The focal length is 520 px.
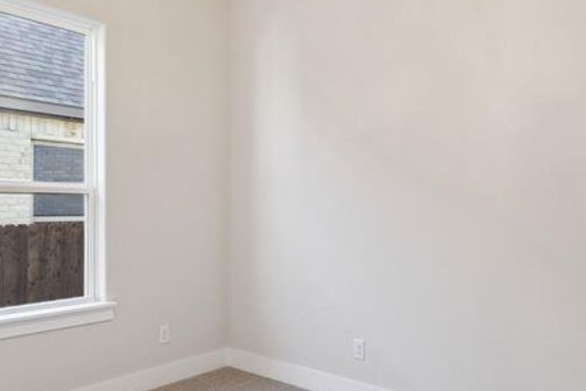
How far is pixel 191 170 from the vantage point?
385 cm

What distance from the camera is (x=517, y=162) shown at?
2.54m

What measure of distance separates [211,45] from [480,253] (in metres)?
2.50

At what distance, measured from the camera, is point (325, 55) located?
342cm

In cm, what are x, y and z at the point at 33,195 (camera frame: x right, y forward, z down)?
(-148, 319, 1)

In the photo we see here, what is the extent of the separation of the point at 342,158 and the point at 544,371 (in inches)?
66.5

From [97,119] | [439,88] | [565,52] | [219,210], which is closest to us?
[565,52]

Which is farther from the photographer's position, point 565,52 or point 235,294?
point 235,294

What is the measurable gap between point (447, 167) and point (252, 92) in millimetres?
1693

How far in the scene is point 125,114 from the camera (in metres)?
3.48

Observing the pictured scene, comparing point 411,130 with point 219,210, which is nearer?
point 411,130

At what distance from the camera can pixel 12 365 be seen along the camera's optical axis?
9.74 feet

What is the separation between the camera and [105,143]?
338cm

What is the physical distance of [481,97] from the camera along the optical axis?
8.80 feet

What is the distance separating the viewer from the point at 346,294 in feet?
10.7

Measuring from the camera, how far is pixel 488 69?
8.73 ft

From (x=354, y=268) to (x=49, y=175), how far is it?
191 centimetres

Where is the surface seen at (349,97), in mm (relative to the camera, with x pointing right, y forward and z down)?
(370, 3292, -617)

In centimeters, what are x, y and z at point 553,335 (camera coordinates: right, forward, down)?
(127, 239, 68)

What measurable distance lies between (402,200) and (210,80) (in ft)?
5.92

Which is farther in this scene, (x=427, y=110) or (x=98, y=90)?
(x=98, y=90)

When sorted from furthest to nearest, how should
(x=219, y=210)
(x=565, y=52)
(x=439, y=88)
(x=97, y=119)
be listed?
1. (x=219, y=210)
2. (x=97, y=119)
3. (x=439, y=88)
4. (x=565, y=52)

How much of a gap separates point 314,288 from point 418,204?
0.96m
